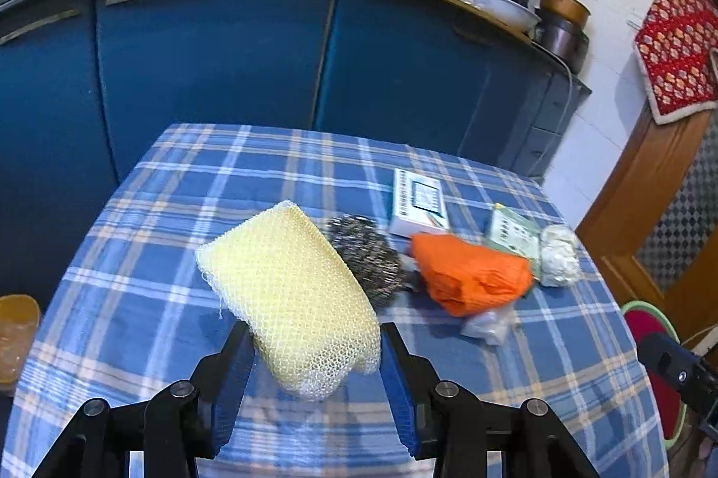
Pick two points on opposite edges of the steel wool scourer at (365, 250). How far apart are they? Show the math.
Actual size ≈ 6.0 cm
Opposite edges: (342, 216), (395, 294)
Size in the image = √((395 − 342)² + (294 − 216)²) = 94 px
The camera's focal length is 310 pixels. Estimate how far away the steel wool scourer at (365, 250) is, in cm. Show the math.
Depth = focal length × actual size ÷ size in the image = 310 × 6.0 ÷ 94 = 19.8 cm
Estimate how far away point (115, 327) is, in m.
0.161
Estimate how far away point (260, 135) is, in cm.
35.6
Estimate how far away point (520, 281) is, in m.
0.172
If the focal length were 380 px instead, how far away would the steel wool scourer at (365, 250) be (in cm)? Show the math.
Depth = focal length × actual size ÷ size in the image = 380 × 6.0 ÷ 94 = 24.3 cm
